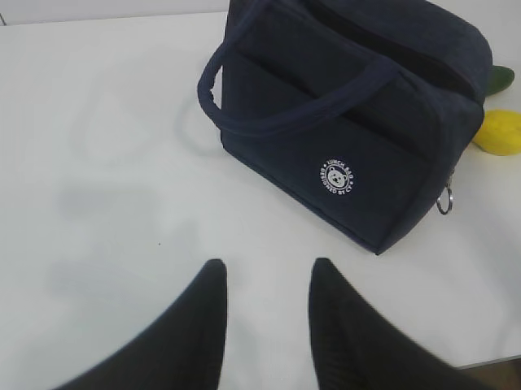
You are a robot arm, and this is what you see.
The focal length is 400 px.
Would the gripper have to move left or right to meet the bag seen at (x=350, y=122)?
=> right
Quick check: fingertips to the bag, along the approach axis, how far, in cm? Leave out the unit.
=> 22.9
up or down, tool frame, gripper line to the bag, how far
Give it in cm.
=> up by 0.3
